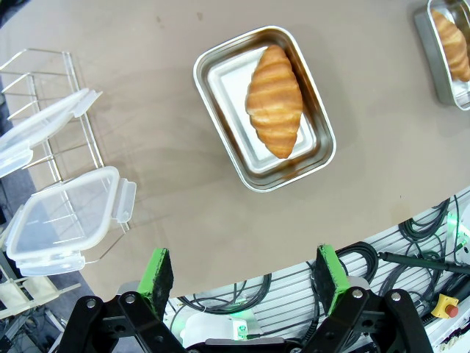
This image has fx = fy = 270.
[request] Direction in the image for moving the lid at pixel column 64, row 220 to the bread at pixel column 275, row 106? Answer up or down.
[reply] Up
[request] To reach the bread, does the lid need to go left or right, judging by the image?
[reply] Right
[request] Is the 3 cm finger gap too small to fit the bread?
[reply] Yes
